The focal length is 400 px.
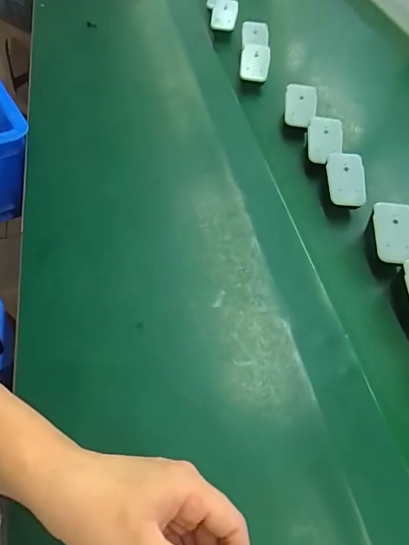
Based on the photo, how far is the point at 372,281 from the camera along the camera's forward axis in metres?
0.422

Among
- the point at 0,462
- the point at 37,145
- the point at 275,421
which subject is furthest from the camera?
the point at 37,145

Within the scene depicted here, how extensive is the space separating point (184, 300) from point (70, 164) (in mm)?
928

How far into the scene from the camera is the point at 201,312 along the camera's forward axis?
1.257ft

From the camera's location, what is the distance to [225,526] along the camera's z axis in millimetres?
219

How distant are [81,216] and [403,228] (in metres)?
1.095

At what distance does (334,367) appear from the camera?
35.4 centimetres

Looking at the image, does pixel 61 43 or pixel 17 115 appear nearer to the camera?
pixel 17 115

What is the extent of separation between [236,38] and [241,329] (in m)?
0.530

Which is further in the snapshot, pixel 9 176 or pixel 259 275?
pixel 9 176

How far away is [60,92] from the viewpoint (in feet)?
3.150

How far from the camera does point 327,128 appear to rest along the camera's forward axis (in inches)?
19.19

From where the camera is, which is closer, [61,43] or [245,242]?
[245,242]

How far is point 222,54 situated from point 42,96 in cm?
53.2

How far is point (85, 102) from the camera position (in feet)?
3.102

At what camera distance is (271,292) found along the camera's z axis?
39.4 cm

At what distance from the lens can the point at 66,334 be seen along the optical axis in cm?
36.7

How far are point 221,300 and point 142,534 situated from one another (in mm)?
224

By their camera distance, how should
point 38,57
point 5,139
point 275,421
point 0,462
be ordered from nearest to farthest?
point 0,462 → point 275,421 → point 5,139 → point 38,57

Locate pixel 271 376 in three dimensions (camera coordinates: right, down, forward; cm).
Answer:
(5.8, 9.0, 34.7)

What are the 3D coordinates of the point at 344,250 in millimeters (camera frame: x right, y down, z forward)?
(159, -25, 452)

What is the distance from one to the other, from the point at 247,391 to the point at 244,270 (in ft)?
0.406

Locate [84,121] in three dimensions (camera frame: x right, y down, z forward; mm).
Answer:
(-309, -387, 1025)
